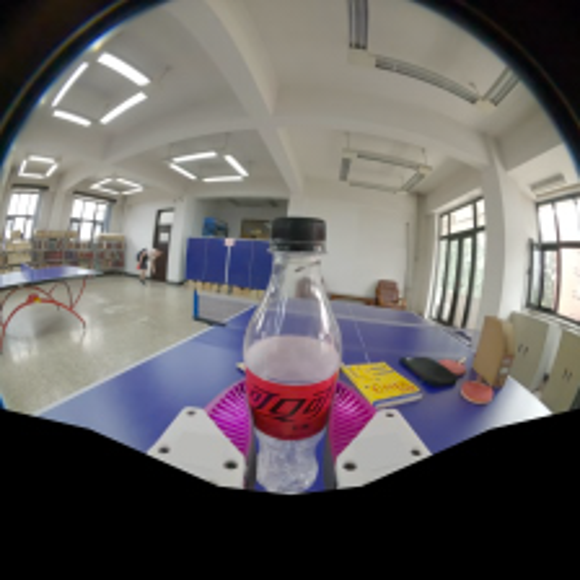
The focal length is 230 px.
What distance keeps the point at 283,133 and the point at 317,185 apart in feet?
10.242

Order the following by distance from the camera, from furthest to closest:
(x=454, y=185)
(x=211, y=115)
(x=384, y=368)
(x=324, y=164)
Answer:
(x=324, y=164) > (x=454, y=185) > (x=211, y=115) > (x=384, y=368)

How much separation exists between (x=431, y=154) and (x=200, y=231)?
796.0cm

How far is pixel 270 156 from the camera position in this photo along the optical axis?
4.863 metres

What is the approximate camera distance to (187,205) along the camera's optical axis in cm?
697.0

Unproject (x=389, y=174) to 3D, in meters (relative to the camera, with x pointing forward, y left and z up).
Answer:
(4.741, -2.480, 2.864)

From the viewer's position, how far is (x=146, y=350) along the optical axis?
2200 mm

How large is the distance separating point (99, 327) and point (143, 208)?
287.38 inches

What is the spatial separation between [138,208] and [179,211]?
9.189ft

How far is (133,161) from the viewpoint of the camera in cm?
401.5

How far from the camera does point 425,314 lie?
527.3cm

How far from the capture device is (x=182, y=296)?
18.280 feet

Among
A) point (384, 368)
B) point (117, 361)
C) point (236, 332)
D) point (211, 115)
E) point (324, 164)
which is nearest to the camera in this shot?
point (384, 368)

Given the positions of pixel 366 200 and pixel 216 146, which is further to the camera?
pixel 366 200

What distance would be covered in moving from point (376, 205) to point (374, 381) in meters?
6.262

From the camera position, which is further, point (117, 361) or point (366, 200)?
point (366, 200)

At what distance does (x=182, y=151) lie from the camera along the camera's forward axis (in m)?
4.400

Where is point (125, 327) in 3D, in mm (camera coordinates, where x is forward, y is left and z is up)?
(2661, 2447, -566)

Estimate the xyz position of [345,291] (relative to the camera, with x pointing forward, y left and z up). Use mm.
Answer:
(6248, -1552, -52)

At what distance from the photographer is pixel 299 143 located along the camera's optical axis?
3992mm

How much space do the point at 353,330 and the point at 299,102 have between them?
294.2 centimetres

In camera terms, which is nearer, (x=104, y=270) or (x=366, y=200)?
(x=366, y=200)

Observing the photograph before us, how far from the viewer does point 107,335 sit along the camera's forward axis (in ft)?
7.296
